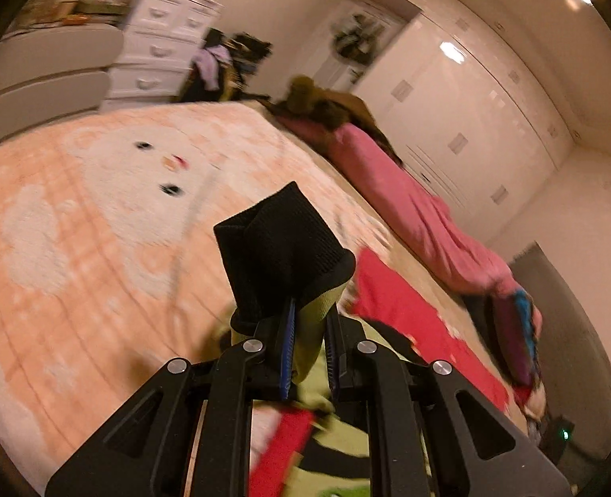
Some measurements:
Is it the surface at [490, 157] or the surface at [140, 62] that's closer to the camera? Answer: The surface at [140, 62].
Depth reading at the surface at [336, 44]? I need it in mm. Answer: Roughly 2234 millimetres.
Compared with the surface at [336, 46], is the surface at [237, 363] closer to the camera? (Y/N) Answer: Y.
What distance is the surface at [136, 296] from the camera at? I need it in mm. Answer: Roughly 210 millimetres.
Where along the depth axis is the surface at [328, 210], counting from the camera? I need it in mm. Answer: Roughly 610 millimetres.
